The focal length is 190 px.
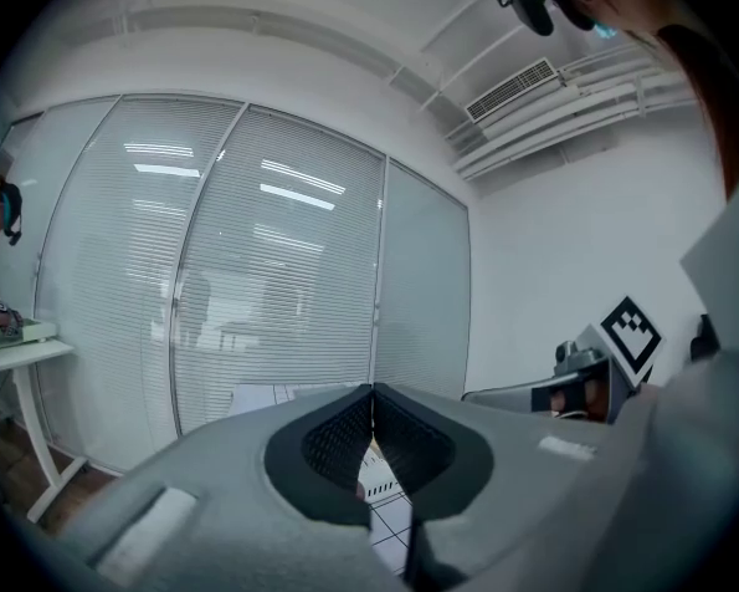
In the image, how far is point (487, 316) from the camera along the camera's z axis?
5.245ft

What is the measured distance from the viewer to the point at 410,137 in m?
1.46

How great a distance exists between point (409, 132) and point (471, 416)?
7.203ft

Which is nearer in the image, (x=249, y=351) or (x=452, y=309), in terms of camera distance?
(x=249, y=351)

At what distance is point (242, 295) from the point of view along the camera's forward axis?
2.700 ft

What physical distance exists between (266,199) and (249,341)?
0.74 meters

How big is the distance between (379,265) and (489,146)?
172.4cm

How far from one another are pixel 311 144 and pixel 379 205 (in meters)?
0.62

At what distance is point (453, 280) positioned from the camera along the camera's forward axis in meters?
1.55

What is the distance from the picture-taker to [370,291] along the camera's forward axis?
115.7 centimetres

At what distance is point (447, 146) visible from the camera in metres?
1.77

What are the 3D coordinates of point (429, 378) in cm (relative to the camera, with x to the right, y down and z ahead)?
(45.6, 64.2, 134.1)

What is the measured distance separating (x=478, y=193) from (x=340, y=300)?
209.6 centimetres

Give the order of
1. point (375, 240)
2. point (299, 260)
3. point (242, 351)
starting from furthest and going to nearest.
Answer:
1. point (375, 240)
2. point (299, 260)
3. point (242, 351)

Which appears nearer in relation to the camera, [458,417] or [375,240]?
[458,417]

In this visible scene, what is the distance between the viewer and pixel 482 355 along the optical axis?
1566 mm

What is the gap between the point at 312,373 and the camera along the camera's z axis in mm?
954

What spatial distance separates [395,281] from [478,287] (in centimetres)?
101.1

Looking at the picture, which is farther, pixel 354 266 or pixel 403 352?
pixel 403 352

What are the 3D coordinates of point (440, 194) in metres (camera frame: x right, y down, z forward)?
(0.666, -0.965, 1.578)

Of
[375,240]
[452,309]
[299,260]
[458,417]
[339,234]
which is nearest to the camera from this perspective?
[458,417]

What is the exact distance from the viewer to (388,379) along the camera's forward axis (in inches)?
45.81

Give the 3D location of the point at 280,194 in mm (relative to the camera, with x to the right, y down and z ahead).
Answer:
(-505, -564, 924)
